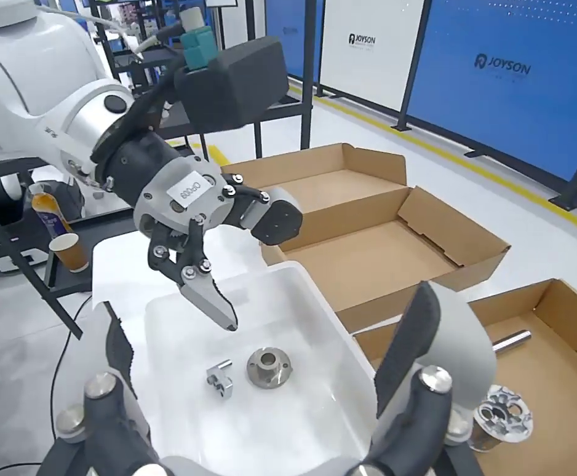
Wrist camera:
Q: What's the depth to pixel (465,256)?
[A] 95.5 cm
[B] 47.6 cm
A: B
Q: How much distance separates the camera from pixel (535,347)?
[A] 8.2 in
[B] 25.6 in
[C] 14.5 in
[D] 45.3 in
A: C
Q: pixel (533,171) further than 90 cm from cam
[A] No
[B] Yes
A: B
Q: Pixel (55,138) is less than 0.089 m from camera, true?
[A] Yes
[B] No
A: B
